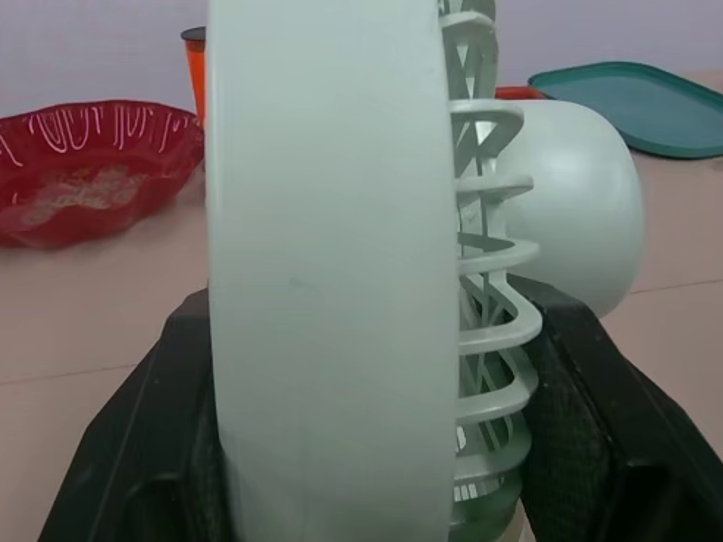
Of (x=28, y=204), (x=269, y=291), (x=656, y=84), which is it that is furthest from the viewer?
(x=656, y=84)

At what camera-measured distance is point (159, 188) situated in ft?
1.317

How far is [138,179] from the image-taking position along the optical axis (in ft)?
1.568

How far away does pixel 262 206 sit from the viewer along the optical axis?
0.186ft

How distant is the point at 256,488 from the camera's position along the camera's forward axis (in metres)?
0.060

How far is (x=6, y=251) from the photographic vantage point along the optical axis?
0.394 metres

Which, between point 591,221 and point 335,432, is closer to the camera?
point 335,432

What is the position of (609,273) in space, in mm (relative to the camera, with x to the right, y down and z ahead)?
(44, 0, 104)

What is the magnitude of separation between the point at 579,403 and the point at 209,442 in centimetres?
3.9

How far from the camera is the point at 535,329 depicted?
6.9cm

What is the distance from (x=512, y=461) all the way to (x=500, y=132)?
4.1 cm

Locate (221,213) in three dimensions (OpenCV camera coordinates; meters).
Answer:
(-0.014, -0.006, 0.057)

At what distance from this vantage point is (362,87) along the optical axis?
59mm

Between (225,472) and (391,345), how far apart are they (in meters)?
0.023

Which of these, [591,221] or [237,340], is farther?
[591,221]

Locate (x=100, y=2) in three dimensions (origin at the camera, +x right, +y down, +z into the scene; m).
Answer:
(-0.302, -0.311, 0.646)

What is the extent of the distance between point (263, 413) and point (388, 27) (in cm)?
4.2

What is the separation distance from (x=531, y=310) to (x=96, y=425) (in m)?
0.052

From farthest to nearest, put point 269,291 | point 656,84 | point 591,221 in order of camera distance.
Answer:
1. point 656,84
2. point 591,221
3. point 269,291

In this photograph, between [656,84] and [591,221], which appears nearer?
[591,221]

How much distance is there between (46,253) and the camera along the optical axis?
0.394 metres

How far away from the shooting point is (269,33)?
0.196ft

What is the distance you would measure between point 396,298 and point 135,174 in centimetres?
48.5
